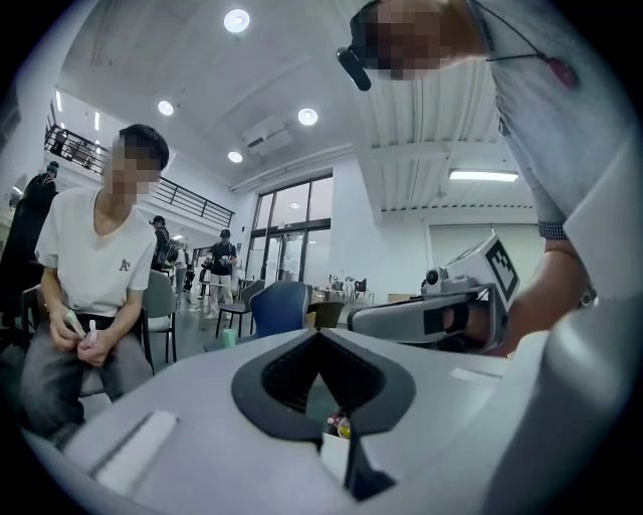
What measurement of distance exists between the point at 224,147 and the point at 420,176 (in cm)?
637.7

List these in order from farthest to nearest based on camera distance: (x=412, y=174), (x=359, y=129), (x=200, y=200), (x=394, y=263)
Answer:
(x=200, y=200)
(x=394, y=263)
(x=412, y=174)
(x=359, y=129)

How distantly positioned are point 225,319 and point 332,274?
2.48 meters

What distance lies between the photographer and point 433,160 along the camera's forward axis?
1.65 meters

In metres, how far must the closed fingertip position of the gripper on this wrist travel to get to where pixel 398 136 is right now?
2.22

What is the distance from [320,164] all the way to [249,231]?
3.54 meters

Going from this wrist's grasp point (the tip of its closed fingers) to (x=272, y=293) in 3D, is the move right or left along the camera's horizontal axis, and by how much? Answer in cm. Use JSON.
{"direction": "left", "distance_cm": 30.3}

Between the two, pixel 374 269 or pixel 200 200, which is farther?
pixel 200 200

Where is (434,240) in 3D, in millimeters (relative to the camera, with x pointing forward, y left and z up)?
(2924, -2634, 308)

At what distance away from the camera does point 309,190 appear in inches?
193.87

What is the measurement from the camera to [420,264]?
2.91m

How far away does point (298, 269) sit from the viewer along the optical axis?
444.4cm

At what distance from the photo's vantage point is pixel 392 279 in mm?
3101

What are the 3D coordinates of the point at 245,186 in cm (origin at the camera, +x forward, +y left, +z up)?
(566.6, 301.0, 283.5)

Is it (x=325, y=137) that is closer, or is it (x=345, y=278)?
(x=345, y=278)

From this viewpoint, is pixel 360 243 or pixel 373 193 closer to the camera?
pixel 373 193

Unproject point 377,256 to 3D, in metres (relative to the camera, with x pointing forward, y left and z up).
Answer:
(3.338, -1.362, -0.057)

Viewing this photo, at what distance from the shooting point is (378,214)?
3067 millimetres

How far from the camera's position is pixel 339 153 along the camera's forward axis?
405.8cm

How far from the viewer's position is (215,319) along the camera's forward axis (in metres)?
2.25

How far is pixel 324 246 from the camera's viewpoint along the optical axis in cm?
426.7

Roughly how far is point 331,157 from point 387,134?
10.645ft

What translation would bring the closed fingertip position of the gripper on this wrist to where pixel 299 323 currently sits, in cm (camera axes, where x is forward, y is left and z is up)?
(67.4, 10.7, -32.4)

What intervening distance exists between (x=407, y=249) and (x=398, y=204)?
3.359ft

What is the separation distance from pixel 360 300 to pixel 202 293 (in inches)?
178.99

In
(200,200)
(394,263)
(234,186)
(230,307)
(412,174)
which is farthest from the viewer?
(234,186)

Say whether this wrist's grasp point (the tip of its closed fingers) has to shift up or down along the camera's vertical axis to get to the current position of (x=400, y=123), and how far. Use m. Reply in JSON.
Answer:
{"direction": "up", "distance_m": 1.532}
